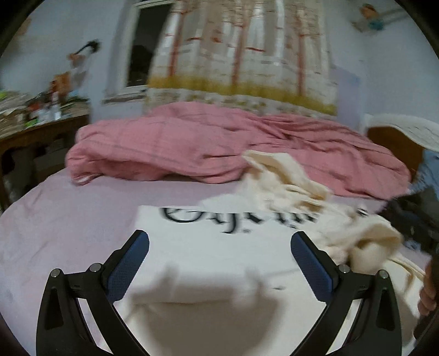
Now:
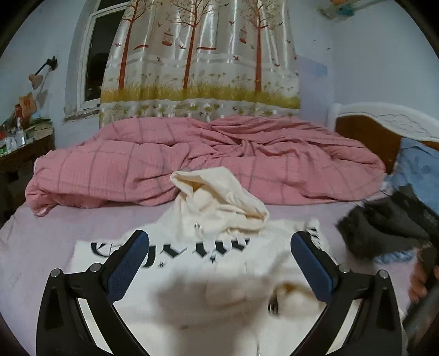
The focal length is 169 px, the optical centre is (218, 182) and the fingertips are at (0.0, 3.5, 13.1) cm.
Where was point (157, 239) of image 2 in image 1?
[237, 208]
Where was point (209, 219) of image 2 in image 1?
[278, 196]
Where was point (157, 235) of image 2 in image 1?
[237, 204]
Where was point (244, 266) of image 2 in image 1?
[320, 233]
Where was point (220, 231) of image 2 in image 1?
[292, 205]
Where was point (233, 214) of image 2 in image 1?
[297, 194]
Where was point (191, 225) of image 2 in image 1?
[263, 200]
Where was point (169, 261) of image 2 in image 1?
[254, 226]
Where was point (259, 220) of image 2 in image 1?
[321, 201]
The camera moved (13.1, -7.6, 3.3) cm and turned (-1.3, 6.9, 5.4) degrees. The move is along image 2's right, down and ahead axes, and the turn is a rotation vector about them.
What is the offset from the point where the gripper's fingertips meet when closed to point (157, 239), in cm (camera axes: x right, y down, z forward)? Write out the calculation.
Match in image 1: (237, 208)
Lens distortion: too large to triangulate
Depth by eye ≈ 33.1 cm
Right of the camera ≈ -13.1 cm
Down from the camera ≈ 12.1 cm
From the fingertips = (right, down, depth) − fingertips = (-13.1, 12.1, 33.1) − (0.0, 3.5, 13.1) = (-13.1, 8.6, 20.0) cm
Would closing now pinch that exact spot? no
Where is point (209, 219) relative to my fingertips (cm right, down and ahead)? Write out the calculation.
Match in image 1: (278, 196)
Lens distortion: too large to triangulate
Depth by eye ≈ 39.0 cm
Right of the camera = (x − centre x) × depth / focal length = (209 − 218) × 39.0 / 169 = -2.1 cm
Down from the camera = (y − centre y) × depth / focal length = (219 − 182) × 39.0 / 169 = 8.5 cm
From the fingertips = (right, down, depth) − fingertips = (-2.1, 8.5, 39.0) − (0.0, 3.5, 13.1) = (-2.1, 5.0, 25.9) cm
Would closing now pinch that exact spot? no
